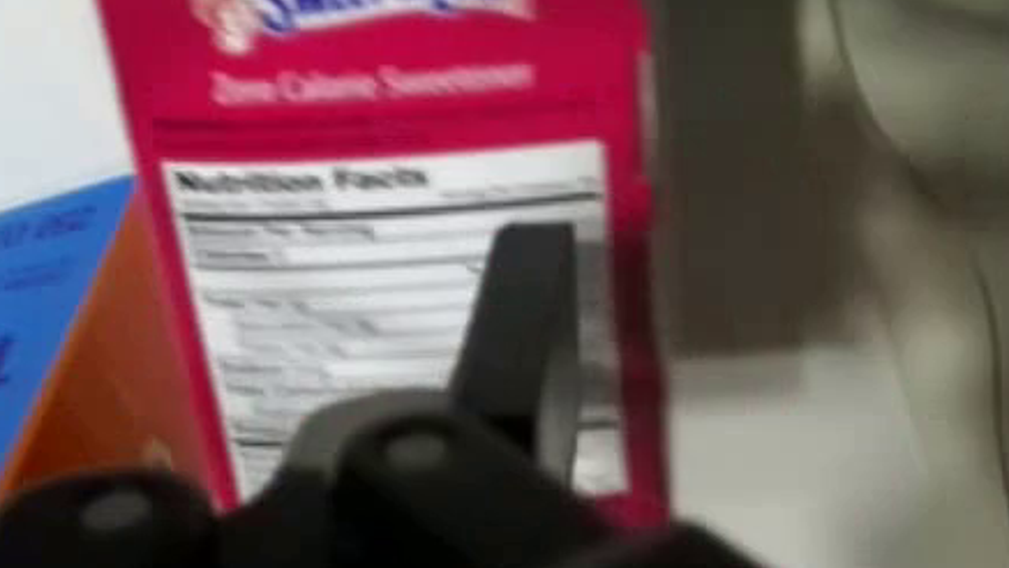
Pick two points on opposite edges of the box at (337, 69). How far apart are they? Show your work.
Physical size ≈ 6.0 cm
Edges: (118, 77), (645, 59)
Apparent size = √((645 - 118)² + (77 - 59)²) = 527 px
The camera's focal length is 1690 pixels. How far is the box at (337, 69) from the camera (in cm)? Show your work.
Depth = focal length × physical size / apparent size = 1690 × 6.0 / 527 = 19.2 cm
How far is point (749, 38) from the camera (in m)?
0.381
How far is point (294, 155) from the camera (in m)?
0.198
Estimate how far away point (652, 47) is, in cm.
19.6
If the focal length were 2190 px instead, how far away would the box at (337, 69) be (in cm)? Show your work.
Depth = focal length × physical size / apparent size = 2190 × 6.0 / 527 = 24.9 cm
